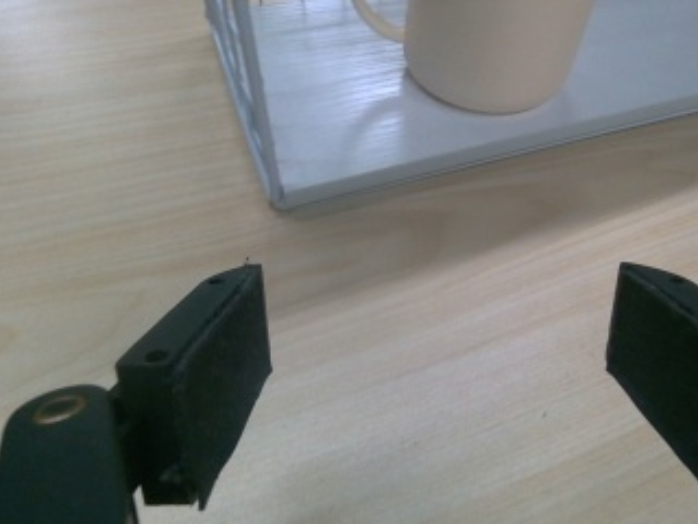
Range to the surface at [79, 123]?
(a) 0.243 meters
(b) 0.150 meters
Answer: a
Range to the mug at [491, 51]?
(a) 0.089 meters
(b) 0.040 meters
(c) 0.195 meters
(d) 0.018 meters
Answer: c
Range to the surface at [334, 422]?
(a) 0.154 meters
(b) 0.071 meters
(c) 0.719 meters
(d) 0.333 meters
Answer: a
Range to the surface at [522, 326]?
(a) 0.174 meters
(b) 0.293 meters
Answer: a
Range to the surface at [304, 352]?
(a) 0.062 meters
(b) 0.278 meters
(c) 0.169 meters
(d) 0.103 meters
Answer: c
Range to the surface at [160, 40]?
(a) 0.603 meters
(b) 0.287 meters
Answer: b
